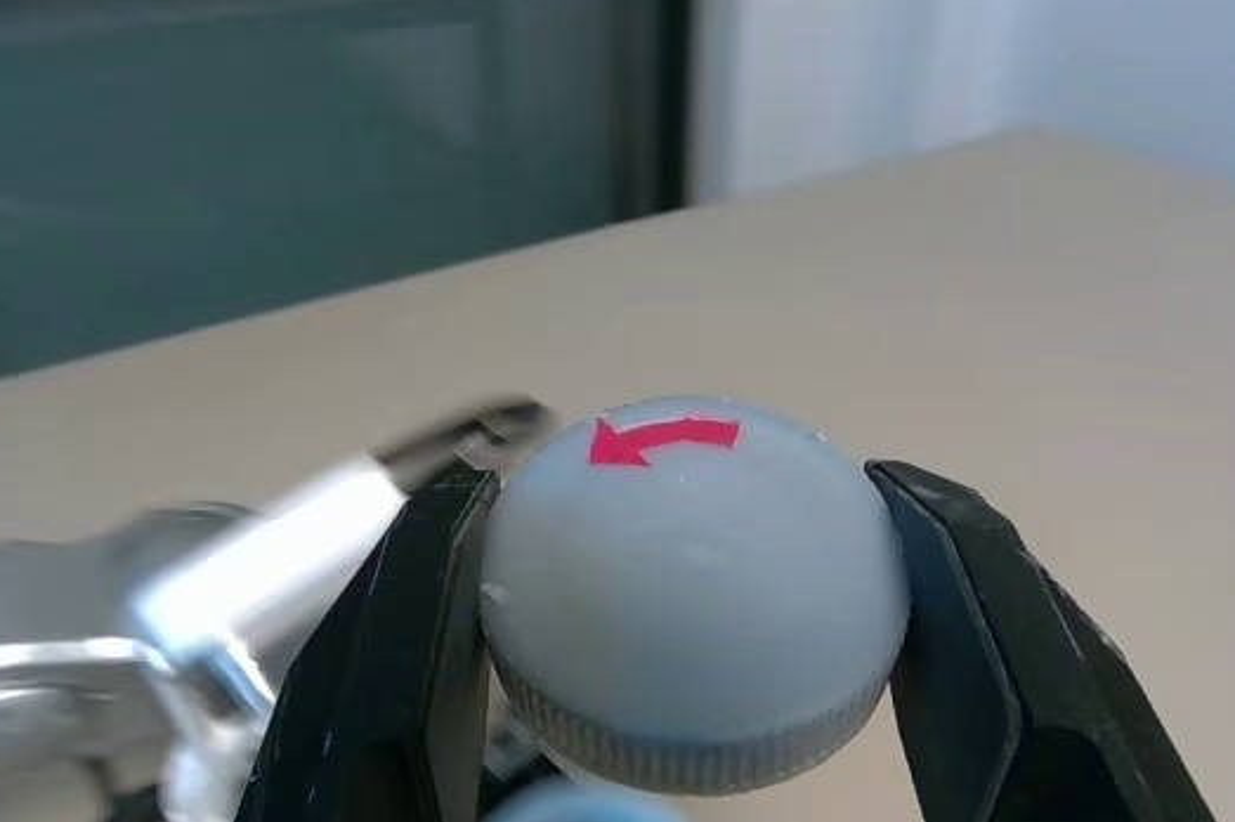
Width-wise, the grey cap comes in at 1.9 in.
From where the picture was taken, the grey cap is about 4.0 in away.
